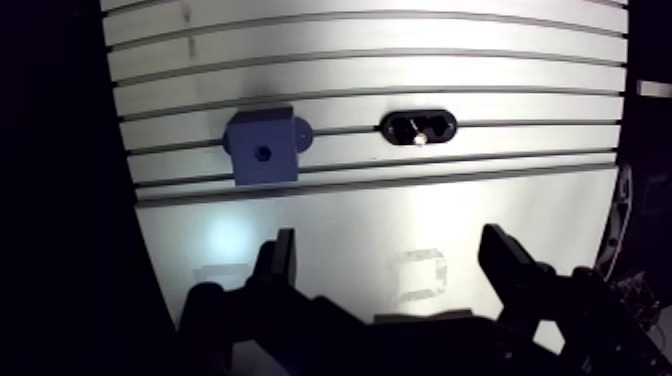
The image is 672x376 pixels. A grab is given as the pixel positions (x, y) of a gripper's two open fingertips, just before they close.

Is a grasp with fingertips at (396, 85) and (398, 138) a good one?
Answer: No

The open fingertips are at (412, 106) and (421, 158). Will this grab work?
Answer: Yes

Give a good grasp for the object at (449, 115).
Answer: [[423, 157], [427, 104]]

